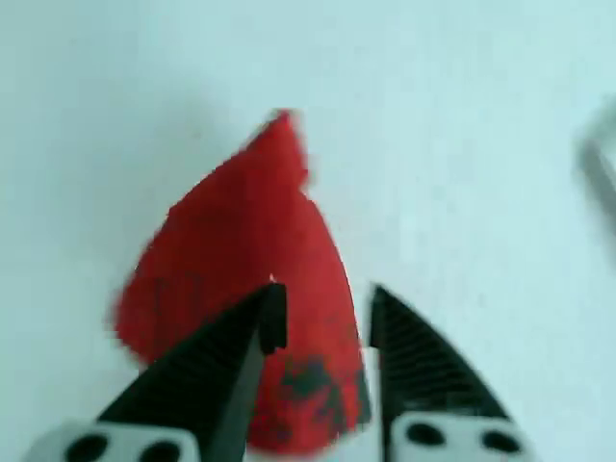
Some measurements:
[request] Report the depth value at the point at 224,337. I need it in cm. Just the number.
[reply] 10.7
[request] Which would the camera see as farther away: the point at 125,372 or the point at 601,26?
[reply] point at 125,372
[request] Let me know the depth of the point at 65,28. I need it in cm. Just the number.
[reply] 27.1
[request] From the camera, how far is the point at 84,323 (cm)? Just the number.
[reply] 28.6
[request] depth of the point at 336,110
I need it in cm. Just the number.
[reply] 24.4
